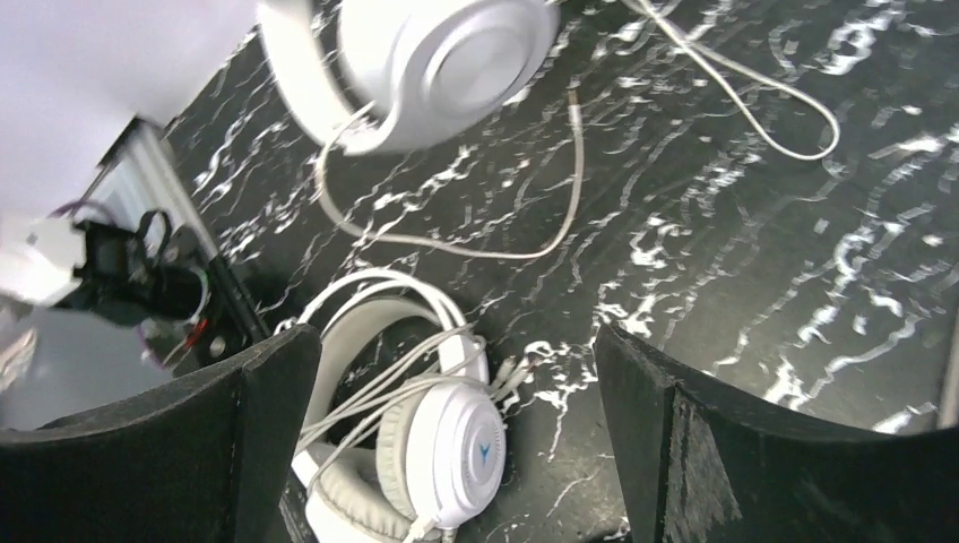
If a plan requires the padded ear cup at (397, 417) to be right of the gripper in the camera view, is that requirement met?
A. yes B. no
B
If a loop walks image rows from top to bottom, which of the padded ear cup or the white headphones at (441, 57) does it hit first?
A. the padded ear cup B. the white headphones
B
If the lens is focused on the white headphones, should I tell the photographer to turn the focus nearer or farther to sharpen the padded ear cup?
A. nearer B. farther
B
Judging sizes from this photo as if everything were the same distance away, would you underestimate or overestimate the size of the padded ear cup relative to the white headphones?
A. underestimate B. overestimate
A
